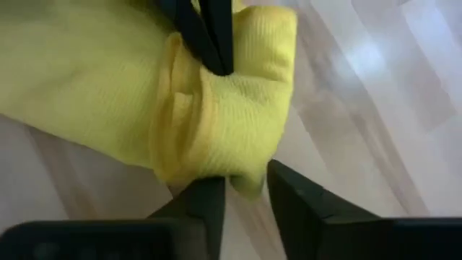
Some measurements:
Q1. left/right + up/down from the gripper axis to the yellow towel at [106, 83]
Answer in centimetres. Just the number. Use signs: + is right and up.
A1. -6.7, 3.8

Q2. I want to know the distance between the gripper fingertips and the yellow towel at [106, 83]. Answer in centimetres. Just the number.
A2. 7.8

